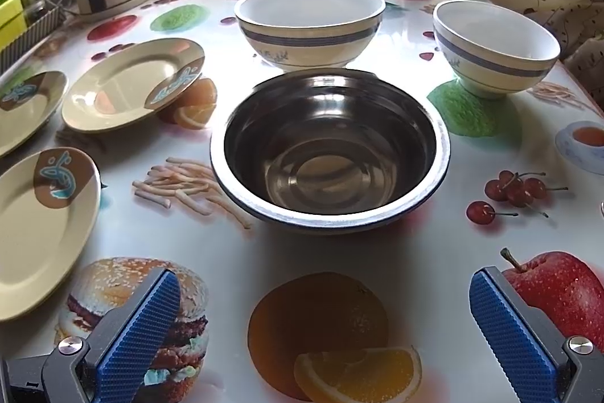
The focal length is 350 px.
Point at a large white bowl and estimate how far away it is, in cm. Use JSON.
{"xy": [330, 8], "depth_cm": 27.5}
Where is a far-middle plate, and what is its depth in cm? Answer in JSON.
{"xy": [138, 80], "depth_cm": 29.2}
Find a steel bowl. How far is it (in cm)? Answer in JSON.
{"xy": [321, 150], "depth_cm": 22.5}
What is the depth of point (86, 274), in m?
0.164
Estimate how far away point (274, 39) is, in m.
0.213
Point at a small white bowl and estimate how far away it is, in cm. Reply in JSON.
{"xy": [488, 49], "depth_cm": 21.4}
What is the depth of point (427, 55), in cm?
32.6
